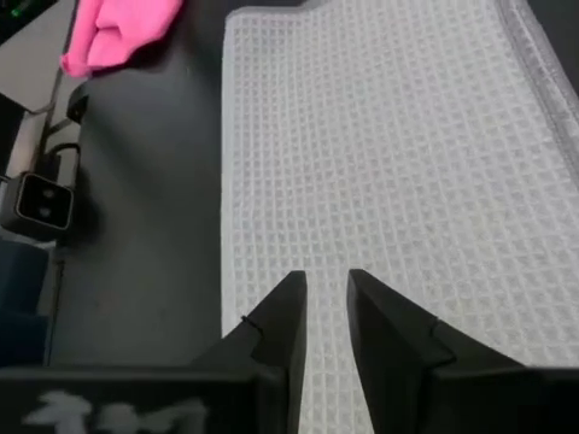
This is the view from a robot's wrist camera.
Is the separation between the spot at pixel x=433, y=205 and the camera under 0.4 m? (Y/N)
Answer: Y
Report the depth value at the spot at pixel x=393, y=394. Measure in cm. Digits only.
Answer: 7
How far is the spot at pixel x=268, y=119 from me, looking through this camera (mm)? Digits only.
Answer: 277
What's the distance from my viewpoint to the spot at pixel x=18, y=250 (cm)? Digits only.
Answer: 99
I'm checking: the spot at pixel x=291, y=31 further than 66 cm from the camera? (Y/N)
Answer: N
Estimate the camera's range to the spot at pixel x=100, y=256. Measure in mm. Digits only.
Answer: 306
